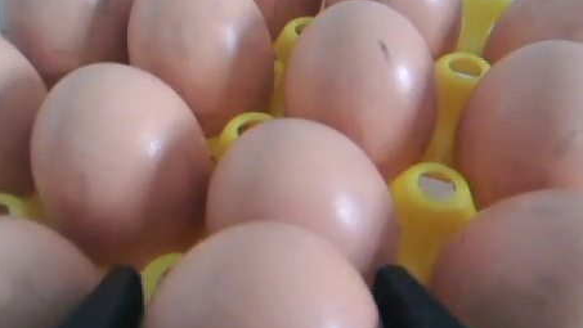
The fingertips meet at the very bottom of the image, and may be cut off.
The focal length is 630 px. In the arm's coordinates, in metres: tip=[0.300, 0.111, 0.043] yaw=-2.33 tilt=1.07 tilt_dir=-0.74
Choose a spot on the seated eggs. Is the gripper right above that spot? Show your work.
Seated eggs: pixel (295, 184)
Where the gripper would land: (259, 312)
Offset right in the image ≈ 0.007 m
Offset up in the image ≈ 0.018 m
Image right, in the arm's axes = (cos(yaw), sin(yaw)) = (cos(-2.33), sin(-2.33)) = (-0.688, -0.725)
Image up, in the arm's axes = (-sin(yaw), cos(yaw)) = (0.725, -0.688)
Move = offset right * image right + offset up * image up = 0.007 * (-0.688, -0.725) + 0.018 * (0.725, -0.688) = (0.008, -0.017) m
New position = tip + move = (0.300, 0.111) + (0.008, -0.017) = (0.308, 0.094) m
Distance to move = sqrt(0.008^2 + (-0.017)^2) = 0.019 m
Lined up (within 0.02 m)? 0.019 < 0.02, so yes
